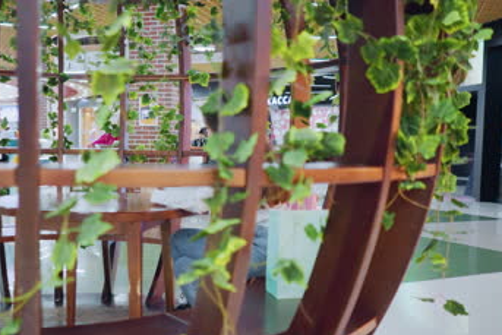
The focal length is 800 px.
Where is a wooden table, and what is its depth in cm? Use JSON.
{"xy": [123, 230], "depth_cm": 409.7}
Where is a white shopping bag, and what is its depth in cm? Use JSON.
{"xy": [291, 247], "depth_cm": 312.2}
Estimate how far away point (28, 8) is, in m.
2.118
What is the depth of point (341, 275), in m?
2.492
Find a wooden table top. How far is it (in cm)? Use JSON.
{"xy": [106, 209], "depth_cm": 391.6}
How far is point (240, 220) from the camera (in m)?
2.239
